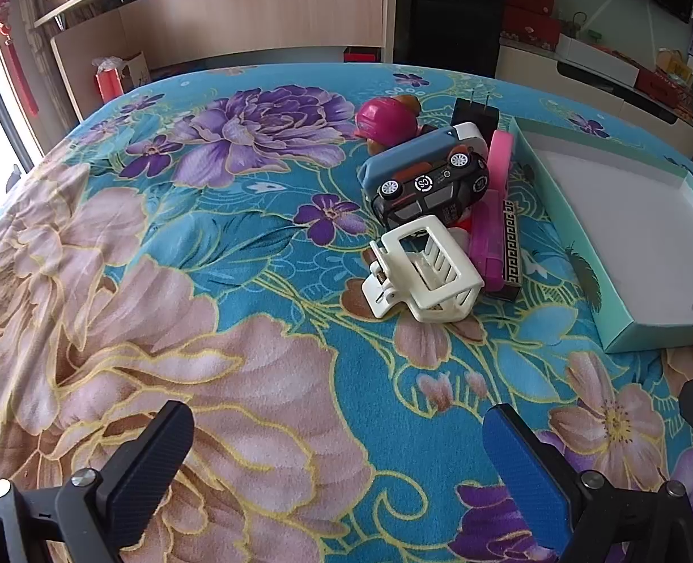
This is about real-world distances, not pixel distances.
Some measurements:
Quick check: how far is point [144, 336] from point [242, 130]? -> 22cm
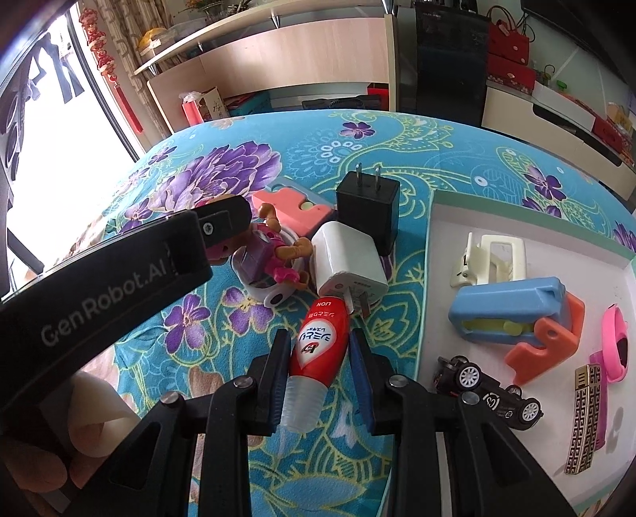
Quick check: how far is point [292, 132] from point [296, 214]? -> 18cm
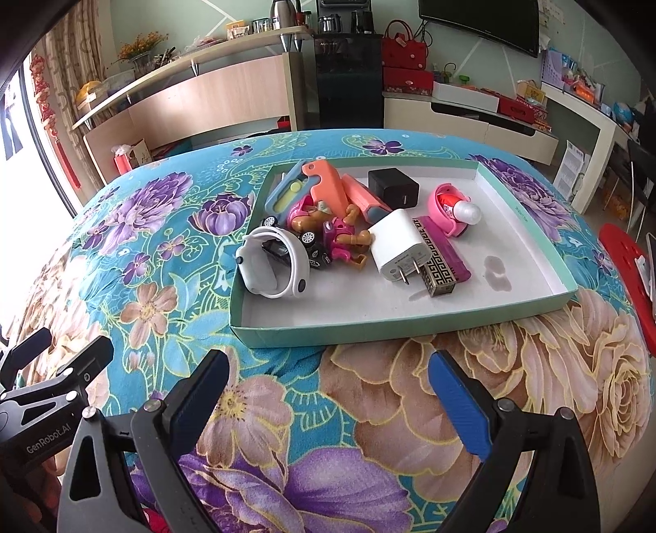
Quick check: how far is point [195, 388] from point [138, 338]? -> 16cm
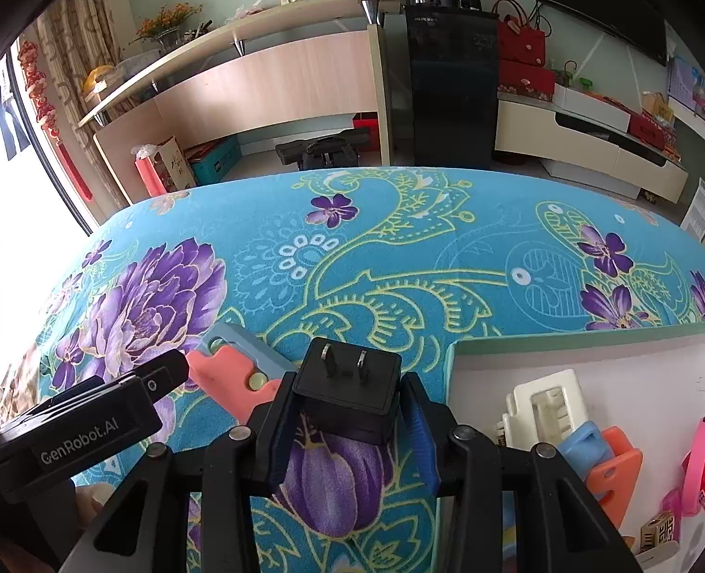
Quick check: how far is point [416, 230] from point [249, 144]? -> 161cm
